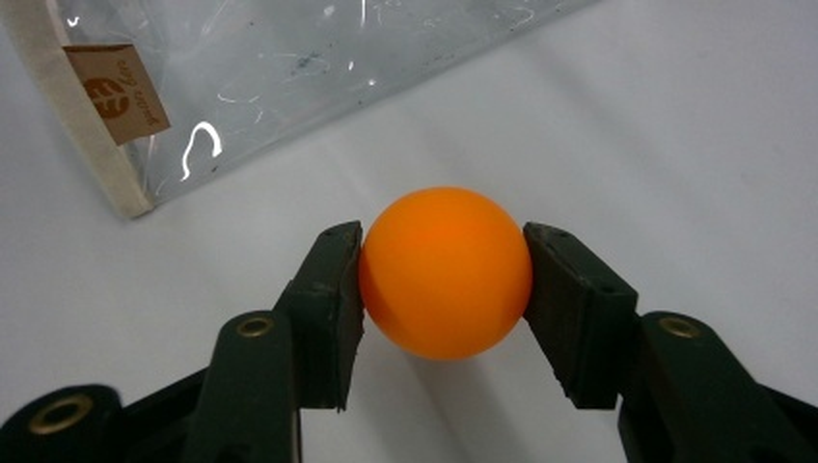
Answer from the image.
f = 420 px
farther from camera: the tan label or the orange ball? Format: JSON
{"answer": "tan label"}
how big is the tan label lengthwise
In metres, please. Format: JSON
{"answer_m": 0.029}
Would the tan label make it through a 0.03 m-wide passage? Format: JSON
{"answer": true}
Say how far the orange ball @ <444, 271> is from the tan label @ <109, 68>. In metres, please. Format: JSON
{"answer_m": 0.122}
